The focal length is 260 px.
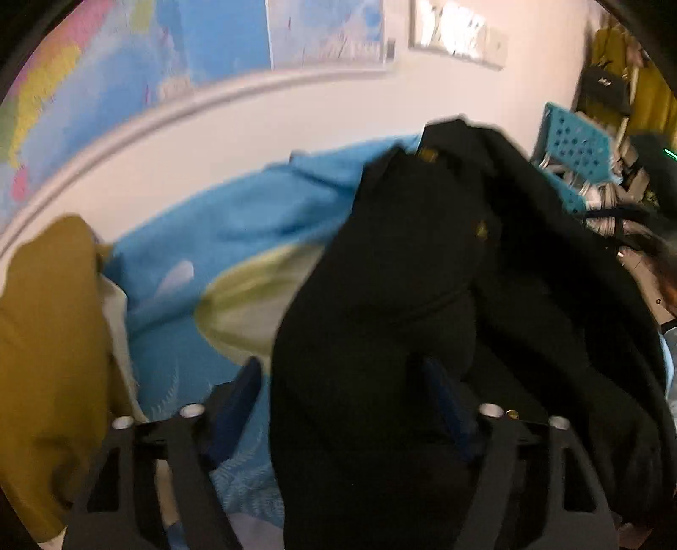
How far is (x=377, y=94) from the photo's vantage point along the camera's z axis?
0.254 metres

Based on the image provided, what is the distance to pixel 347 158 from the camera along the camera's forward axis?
288mm

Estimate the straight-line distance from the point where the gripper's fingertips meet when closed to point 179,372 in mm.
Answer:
130

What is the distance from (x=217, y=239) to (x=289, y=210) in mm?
84

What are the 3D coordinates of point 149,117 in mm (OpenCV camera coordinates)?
(-168, -151, 146)

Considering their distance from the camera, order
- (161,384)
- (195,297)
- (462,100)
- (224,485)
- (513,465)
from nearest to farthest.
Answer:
(513,465)
(224,485)
(161,384)
(195,297)
(462,100)

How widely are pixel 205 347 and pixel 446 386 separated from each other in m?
0.173

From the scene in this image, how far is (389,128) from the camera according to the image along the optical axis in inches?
11.90

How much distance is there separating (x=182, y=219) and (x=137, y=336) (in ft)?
0.406

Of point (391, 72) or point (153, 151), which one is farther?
point (391, 72)

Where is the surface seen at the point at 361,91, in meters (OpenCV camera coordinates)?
(0.027, -0.233, 0.242)

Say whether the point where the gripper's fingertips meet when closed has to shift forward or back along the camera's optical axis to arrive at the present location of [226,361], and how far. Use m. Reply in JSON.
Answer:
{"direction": "forward", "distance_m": 0.046}

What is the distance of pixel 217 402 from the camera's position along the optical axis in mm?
72

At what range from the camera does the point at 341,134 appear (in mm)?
278

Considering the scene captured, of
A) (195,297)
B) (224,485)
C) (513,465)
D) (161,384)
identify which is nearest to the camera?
(513,465)

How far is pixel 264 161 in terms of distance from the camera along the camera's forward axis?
0.835 feet

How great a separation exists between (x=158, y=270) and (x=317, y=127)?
23.6 centimetres

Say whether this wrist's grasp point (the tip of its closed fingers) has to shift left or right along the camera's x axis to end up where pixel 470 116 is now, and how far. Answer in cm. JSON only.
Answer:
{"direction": "right", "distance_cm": 23.6}

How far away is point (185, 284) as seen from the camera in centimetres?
20.8

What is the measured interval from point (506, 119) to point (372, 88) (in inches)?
15.11

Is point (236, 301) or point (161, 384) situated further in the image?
point (236, 301)

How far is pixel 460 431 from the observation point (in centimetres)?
6.4

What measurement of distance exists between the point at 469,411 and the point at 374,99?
331 mm

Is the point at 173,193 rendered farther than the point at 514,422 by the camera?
Yes

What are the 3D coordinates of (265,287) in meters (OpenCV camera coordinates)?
(-0.062, -0.001, 0.214)

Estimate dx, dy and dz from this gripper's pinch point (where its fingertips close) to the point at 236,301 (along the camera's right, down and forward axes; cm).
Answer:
(-8.4, -2.4, 7.4)

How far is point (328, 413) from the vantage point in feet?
0.318
